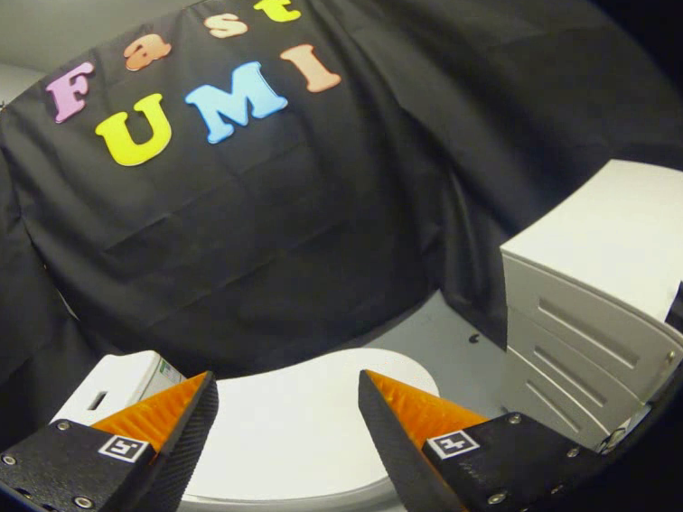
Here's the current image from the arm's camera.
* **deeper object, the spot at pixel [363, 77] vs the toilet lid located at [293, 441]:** spot at pixel [363, 77]
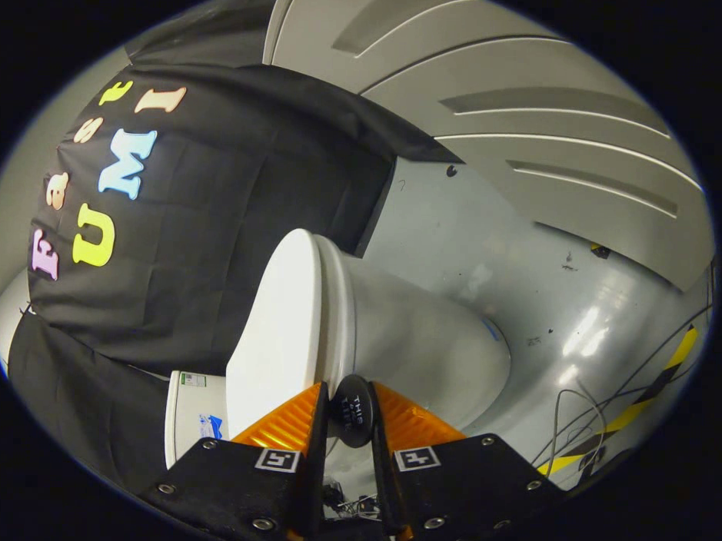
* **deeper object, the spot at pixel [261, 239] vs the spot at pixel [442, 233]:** spot at pixel [261, 239]
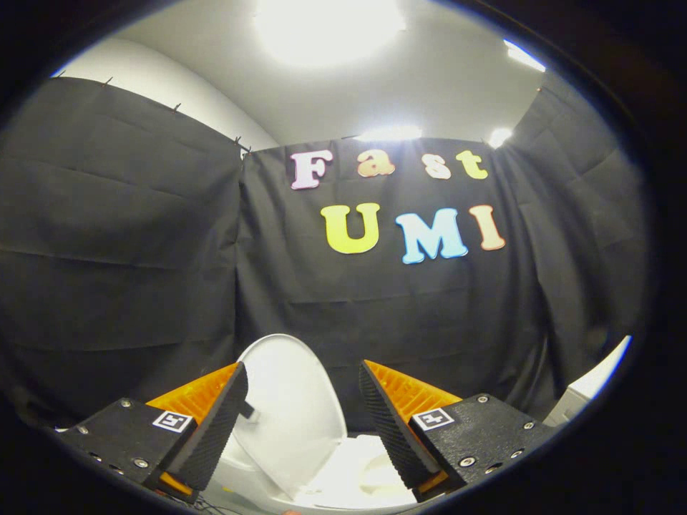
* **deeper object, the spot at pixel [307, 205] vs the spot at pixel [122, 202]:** spot at pixel [307, 205]
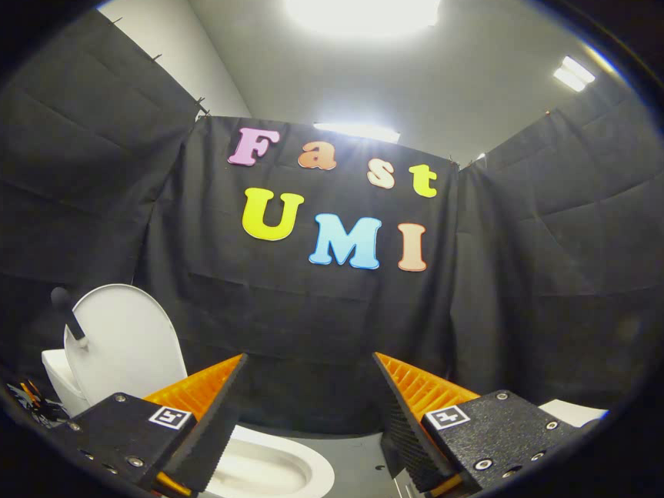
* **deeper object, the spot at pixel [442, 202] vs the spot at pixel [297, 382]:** spot at pixel [442, 202]
